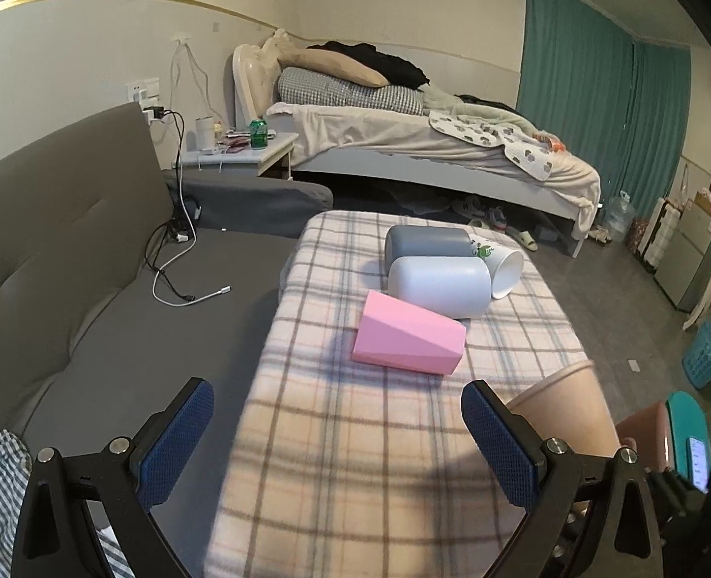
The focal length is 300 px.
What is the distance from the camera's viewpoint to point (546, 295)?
1.322 feet

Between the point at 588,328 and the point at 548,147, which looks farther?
the point at 548,147

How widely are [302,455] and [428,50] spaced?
316.2 cm

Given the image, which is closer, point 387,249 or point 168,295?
point 387,249

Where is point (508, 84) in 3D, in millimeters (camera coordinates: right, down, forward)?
(1553, -2022, 2225)

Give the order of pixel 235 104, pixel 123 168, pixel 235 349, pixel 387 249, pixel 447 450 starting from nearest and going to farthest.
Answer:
pixel 447 450 → pixel 387 249 → pixel 235 349 → pixel 123 168 → pixel 235 104

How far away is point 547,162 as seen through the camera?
4.265ft

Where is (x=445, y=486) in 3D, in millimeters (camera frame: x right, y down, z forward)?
(74, 155, 196)

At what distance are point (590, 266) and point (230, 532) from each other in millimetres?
2225

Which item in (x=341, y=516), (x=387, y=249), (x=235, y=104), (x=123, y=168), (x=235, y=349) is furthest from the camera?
(x=235, y=104)

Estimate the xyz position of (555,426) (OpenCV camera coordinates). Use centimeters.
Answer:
(12.3, 8.2, 14.0)

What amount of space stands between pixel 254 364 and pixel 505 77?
3252 millimetres

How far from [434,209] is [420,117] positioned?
60.8 centimetres

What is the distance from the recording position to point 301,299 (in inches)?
13.87

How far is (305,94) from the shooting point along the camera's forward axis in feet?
4.627

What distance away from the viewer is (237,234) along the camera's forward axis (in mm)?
846

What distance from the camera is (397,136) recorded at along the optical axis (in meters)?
1.386

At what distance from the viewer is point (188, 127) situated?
996 millimetres

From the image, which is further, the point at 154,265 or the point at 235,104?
the point at 235,104

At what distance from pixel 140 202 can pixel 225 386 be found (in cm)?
58.9

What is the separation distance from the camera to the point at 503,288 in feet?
1.281

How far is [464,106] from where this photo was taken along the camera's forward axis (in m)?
1.695

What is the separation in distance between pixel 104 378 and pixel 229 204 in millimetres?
607
